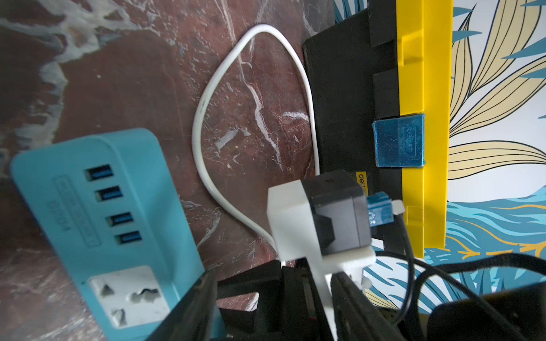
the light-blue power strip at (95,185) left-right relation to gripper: left
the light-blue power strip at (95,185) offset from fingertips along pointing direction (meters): 0.008
